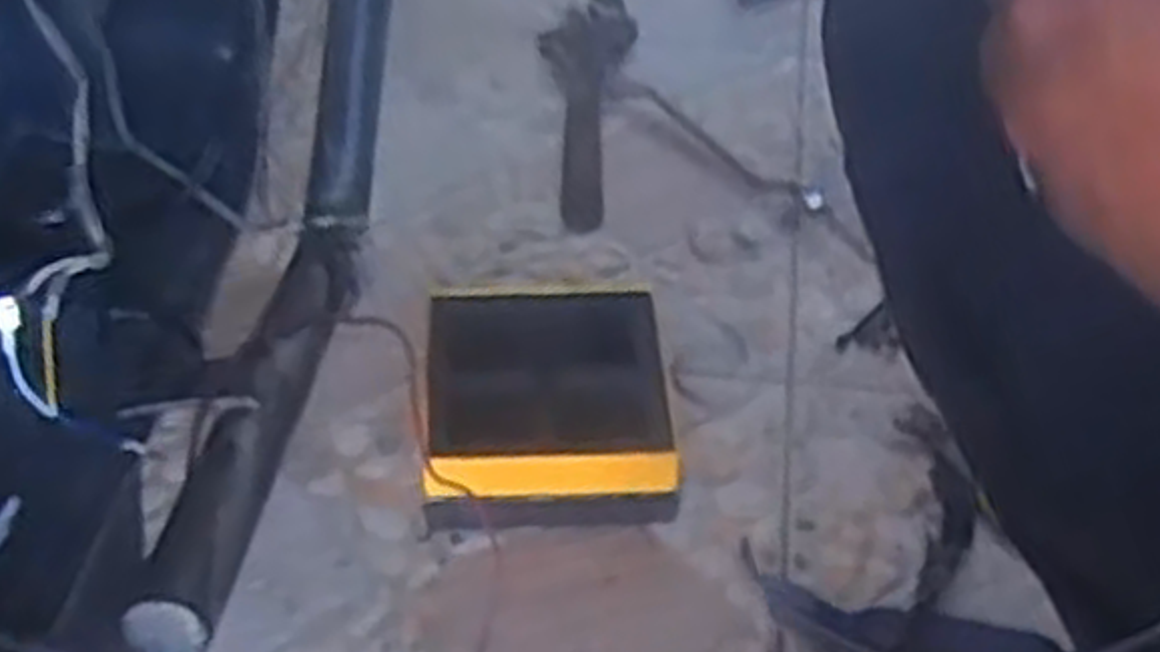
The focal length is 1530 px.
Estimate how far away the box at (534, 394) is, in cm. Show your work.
Opposite edges: (419, 408), (673, 408)
Physical span ≈ 15.3 cm
Span in the image = 673 − 419 = 254 px
Distance = focal length × physical span / span in the image = 1530 × 15.3 / 254 = 92.2 cm
